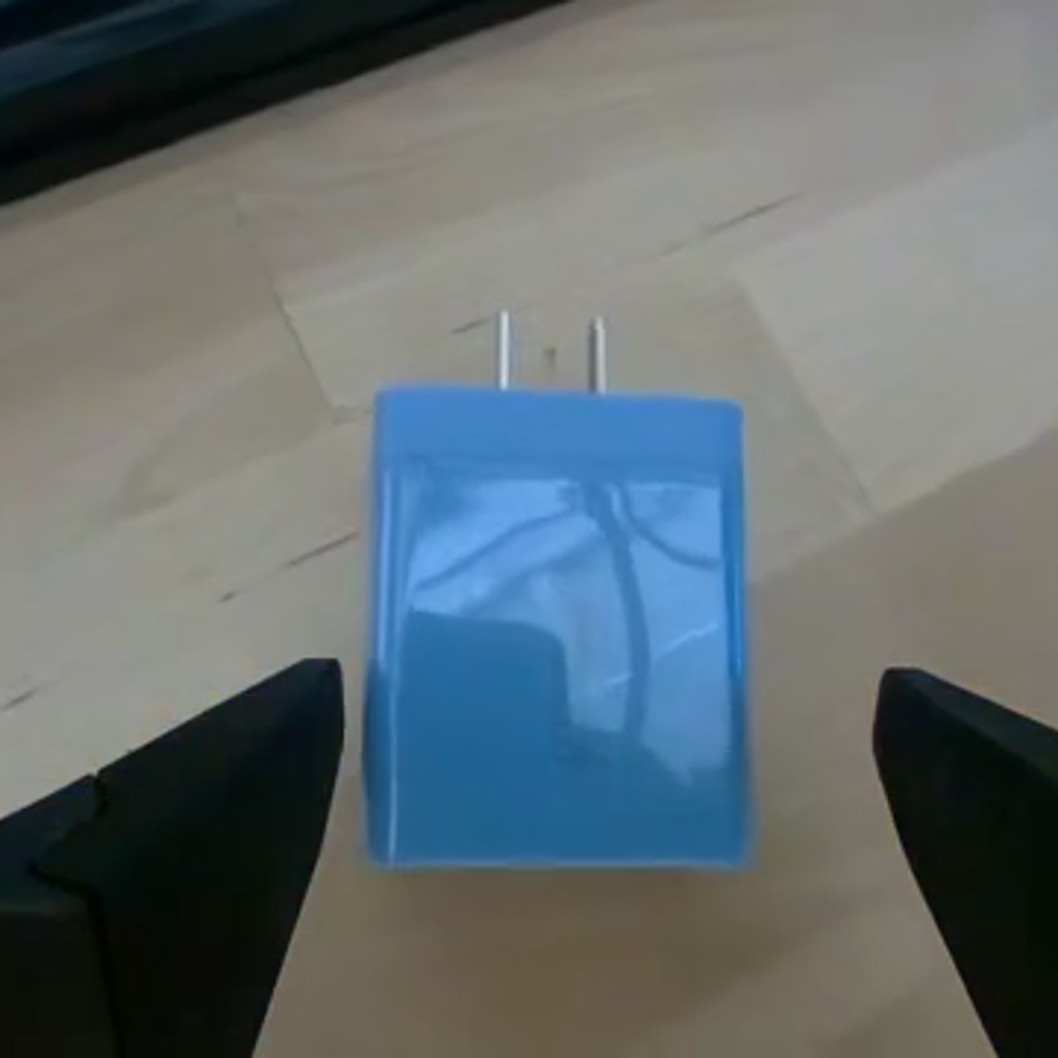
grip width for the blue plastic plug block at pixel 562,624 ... 4.3 cm
